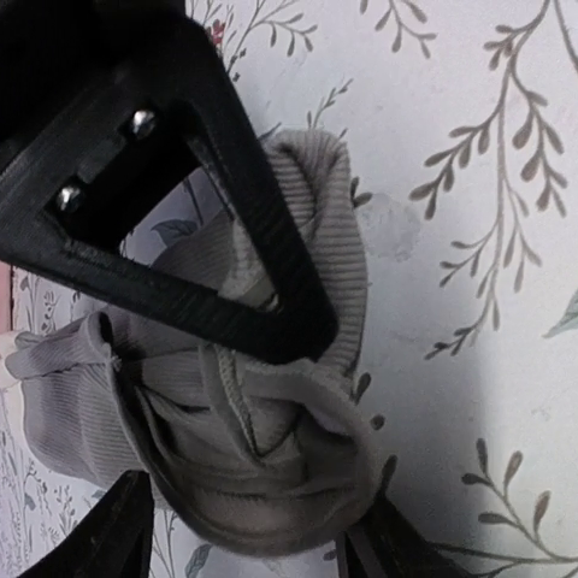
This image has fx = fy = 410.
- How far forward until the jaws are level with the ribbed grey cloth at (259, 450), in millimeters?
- 9 millimeters.
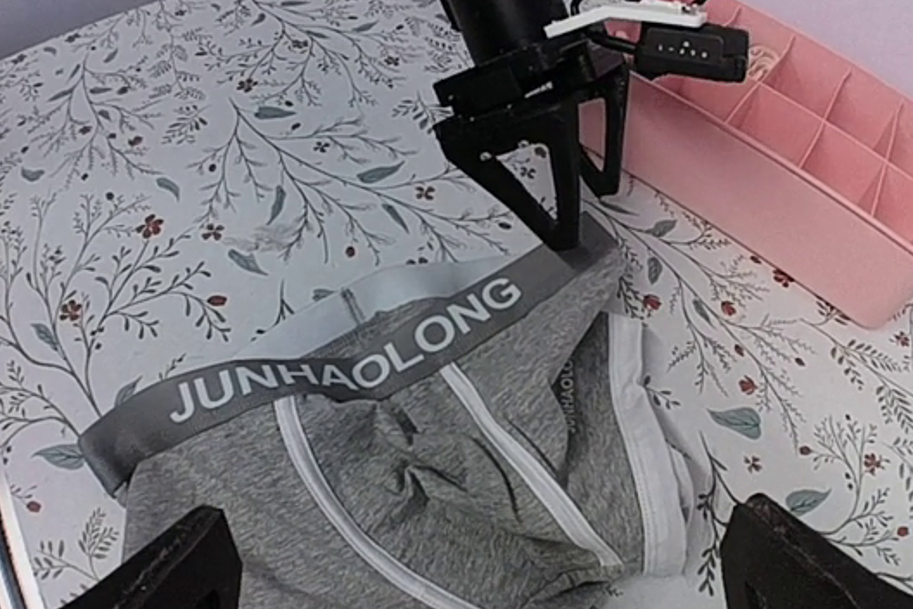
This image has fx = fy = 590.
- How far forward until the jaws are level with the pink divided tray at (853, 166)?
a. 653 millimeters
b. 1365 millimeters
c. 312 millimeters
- c. 312 millimeters
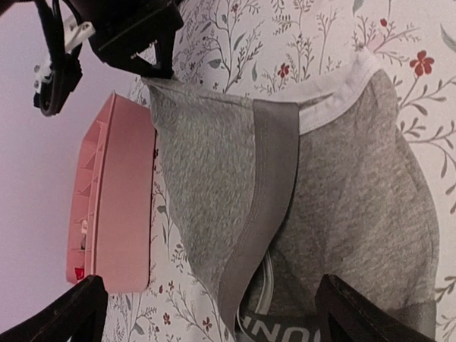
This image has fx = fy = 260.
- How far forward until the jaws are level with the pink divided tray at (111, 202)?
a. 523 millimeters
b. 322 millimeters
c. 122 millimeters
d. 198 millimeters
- d. 198 millimeters
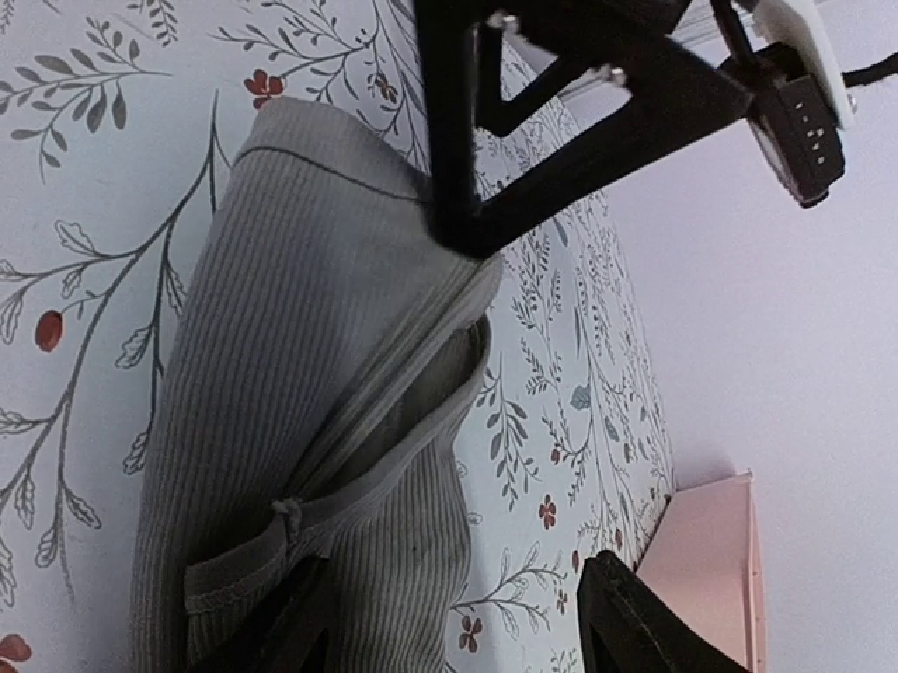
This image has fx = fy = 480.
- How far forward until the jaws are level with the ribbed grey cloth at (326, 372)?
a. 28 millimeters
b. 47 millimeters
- a. 28 millimeters
